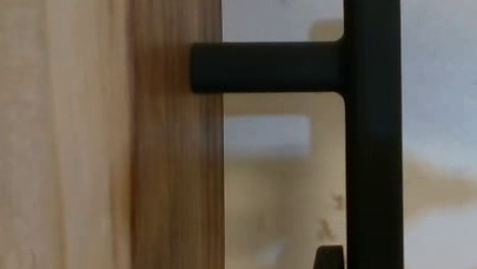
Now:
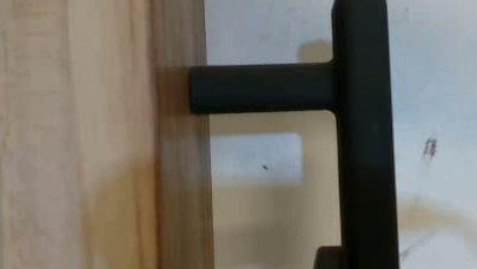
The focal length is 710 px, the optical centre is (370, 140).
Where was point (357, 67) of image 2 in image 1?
moved
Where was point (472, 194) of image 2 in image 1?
out of view
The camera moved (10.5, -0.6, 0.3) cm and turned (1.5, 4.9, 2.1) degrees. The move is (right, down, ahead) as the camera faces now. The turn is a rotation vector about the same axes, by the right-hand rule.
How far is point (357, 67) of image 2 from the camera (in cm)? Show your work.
Same point in image 1: it moved, so can't triangulate
Estimated depth ≈ 19.5 cm
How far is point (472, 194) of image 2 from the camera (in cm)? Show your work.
Same point in image 1: out of view, so can't triangulate
Estimated depth ≈ 27.1 cm
